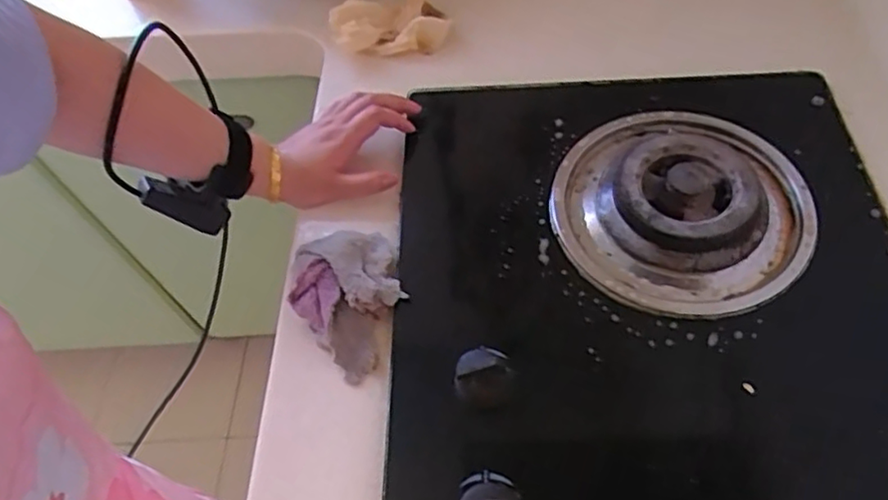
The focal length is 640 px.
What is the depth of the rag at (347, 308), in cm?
50.1
